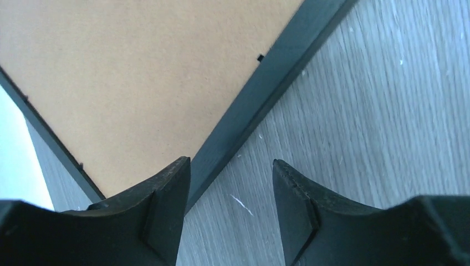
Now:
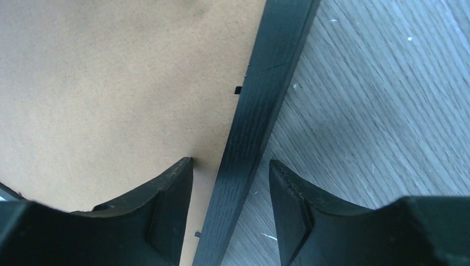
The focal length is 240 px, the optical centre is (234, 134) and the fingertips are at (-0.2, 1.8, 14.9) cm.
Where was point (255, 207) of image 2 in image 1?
[234, 170]
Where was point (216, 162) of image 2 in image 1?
[217, 116]
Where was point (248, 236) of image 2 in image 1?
[218, 194]
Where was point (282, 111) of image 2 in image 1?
[287, 92]
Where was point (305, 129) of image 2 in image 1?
[299, 111]
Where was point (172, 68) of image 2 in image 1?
[213, 25]
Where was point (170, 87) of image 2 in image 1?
[206, 40]
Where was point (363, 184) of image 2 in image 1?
[329, 171]
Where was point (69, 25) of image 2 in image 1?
out of view
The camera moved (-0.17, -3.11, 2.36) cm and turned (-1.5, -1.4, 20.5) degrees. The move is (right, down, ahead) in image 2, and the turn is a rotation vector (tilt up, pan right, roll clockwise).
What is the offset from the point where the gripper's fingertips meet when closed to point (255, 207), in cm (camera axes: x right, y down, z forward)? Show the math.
Same point in image 1: (234, 170)
Lens distortion: small
With the camera's turn undone = (234, 170) rotated by (1.5, 1.4, -20.5) degrees = (251, 160)
Parallax in y = 160 - 207 = -47 px
Pixels from centre = 160 - 134 = 26 px
Depth = (focal length × move down - pixels from centre × move ahead) / parallax = (240 × (-3.11) - 26 × 2.36) / (-47) = (-746.4 - 61.36) / (-47) = -807.76 / (-47) = 17.2 cm
Right of the camera = (x - centre x) × depth / focal length = (255 - 234) × 17.2 / 240 = 1.5 cm
Down from the camera = (y - centre y) × depth / focal length = (207 - 134) × 17.2 / 240 = 5.2 cm
From the fingertips = (right, down, depth) - fingertips = (1.5, 5.2, 17.2) - (-0.2, 1.8, 14.9) = (1.7, 3.4, 2.3) cm
Between the fingers? no
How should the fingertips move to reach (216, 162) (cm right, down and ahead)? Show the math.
Same point in image 1: (217, 116)
Lens distortion: small
With the camera's turn undone = (217, 116) rotated by (1.5, 1.4, -20.5) degrees = (216, 116)
Parallax in y = 116 - 162 = -46 px
Pixels from centre = 116 - 134 = -18 px
Depth = (focal length × move down - pixels from centre × move ahead) / parallax = (240 × (-3.11) - (-18) × 2.36) / (-46) = (-746.4 - (-42.48)) / (-46) = -703.92 / (-46) = 15.3 cm
Right of the camera = (x - centre x) × depth / focal length = (216 - 234) × 15.3 / 240 = -1.1 cm
Down from the camera = (y - centre y) × depth / focal length = (162 - 134) × 15.3 / 240 = 1.8 cm
From the fingertips = (right, down, depth) - fingertips = (-1.1, 1.8, 15.3) - (-0.2, 1.8, 14.9) = (-0.9, 0.0, 0.4) cm
Between the fingers? yes
